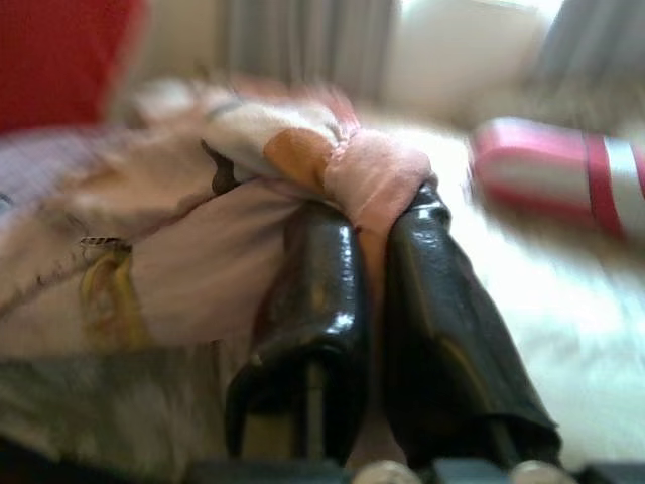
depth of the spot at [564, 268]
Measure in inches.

about 29.4 inches

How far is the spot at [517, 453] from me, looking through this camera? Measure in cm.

about 6.6 centimetres

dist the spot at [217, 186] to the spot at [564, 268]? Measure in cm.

about 81.1 centimetres

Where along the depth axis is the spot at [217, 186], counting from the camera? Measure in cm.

about 10.5 centimetres

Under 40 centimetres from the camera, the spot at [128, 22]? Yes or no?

no

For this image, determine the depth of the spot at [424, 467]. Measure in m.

about 0.066 metres

